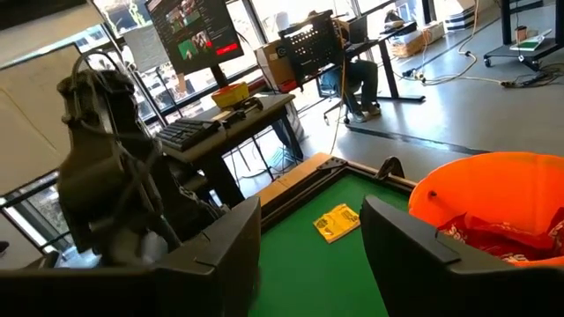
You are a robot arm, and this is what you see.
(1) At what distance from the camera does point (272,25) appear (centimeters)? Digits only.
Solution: 345.8
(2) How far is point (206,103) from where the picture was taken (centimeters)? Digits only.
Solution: 347.2
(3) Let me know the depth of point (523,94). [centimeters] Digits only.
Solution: 236.3
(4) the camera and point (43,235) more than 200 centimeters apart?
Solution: Yep.
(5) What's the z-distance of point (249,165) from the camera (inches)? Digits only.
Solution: 127.4
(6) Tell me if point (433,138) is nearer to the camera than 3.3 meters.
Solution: Yep.
